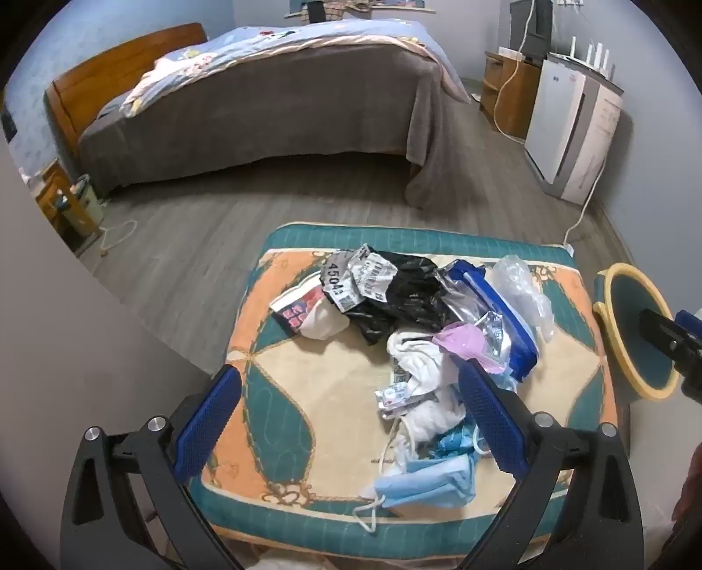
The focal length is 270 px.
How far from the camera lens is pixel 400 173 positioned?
3.010 feet

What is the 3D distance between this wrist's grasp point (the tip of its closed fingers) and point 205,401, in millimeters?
73

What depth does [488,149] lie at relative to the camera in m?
1.08

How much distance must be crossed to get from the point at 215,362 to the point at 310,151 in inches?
26.61

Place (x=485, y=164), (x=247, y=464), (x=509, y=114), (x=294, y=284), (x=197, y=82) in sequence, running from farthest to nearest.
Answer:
(x=509, y=114) → (x=485, y=164) → (x=197, y=82) → (x=294, y=284) → (x=247, y=464)

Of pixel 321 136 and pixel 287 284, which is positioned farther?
pixel 321 136

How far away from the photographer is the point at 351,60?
1.745ft

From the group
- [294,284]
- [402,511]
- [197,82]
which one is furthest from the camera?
[197,82]

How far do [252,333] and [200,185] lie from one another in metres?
0.98

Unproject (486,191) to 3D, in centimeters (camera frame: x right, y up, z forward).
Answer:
(49.6, 35.9, 85.6)

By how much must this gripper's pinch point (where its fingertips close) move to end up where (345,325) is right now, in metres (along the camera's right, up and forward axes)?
(-0.007, -0.007, 0.183)

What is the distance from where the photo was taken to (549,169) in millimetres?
810

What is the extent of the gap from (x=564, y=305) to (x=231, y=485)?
1.592 feet

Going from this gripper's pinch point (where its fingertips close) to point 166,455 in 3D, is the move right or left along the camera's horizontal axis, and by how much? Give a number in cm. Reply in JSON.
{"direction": "left", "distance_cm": 5.2}

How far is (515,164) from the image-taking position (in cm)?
100.3

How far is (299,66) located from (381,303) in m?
0.73

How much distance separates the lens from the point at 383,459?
0.23 m

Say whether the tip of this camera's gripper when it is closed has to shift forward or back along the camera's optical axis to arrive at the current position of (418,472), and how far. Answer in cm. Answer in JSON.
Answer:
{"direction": "forward", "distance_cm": 4.0}

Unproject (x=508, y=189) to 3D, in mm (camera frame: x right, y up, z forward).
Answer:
(608, 388, 869)

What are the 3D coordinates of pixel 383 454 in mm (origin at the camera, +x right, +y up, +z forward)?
(32, -164, 232)

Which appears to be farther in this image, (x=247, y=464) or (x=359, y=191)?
(x=359, y=191)

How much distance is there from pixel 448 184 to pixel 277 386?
884mm

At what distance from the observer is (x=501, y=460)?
0.206 feet

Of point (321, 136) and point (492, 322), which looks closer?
point (492, 322)

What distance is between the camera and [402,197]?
83.3 centimetres

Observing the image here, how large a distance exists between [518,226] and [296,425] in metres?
0.85

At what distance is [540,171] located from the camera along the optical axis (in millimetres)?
898
